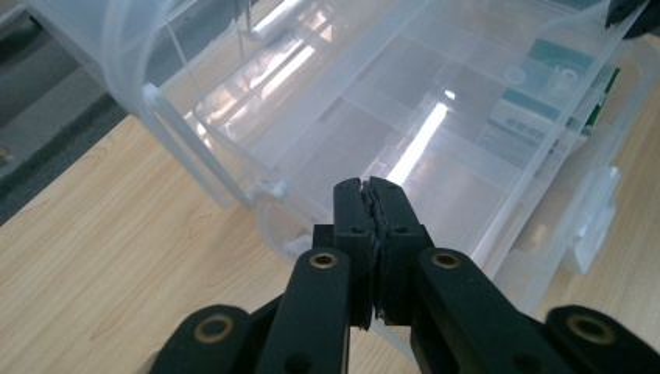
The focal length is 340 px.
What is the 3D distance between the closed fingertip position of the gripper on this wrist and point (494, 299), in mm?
59

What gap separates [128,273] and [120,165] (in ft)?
0.43

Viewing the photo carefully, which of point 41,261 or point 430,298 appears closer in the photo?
point 430,298

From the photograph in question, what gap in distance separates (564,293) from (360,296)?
0.30m

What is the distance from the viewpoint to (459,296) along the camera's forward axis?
0.06 metres

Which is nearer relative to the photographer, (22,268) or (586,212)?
(586,212)

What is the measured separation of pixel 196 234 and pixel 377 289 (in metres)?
0.30

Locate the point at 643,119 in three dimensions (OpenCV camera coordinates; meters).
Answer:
(0.334, -0.073, 0.357)

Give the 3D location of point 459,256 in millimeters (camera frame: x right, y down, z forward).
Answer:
(28, 15, 74)

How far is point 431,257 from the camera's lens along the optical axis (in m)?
0.07

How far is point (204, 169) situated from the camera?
14.91 inches

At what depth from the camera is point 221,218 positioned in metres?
0.35

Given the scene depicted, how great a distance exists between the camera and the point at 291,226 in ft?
1.13

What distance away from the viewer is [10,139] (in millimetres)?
1180

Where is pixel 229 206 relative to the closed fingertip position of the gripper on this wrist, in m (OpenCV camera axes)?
(-0.117, 0.013, 0.246)

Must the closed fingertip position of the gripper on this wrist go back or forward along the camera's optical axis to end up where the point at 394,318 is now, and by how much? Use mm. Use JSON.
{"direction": "back", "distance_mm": 31}

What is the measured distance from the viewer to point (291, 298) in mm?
62

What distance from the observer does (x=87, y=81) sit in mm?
1269

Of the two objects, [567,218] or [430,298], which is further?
[567,218]

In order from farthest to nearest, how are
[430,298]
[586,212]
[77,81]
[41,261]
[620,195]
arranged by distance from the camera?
[77,81] → [41,261] → [620,195] → [586,212] → [430,298]

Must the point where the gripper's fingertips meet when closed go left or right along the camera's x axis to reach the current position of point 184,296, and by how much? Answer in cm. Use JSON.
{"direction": "left", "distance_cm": 15.0}

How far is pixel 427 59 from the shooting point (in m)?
0.37

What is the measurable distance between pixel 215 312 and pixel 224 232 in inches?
11.79

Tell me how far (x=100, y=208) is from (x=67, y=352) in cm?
14.4

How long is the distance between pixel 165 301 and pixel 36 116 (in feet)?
4.35

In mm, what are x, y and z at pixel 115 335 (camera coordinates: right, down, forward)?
(-200, 139, 313)

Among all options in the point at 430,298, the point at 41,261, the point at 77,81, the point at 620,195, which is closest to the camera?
the point at 430,298
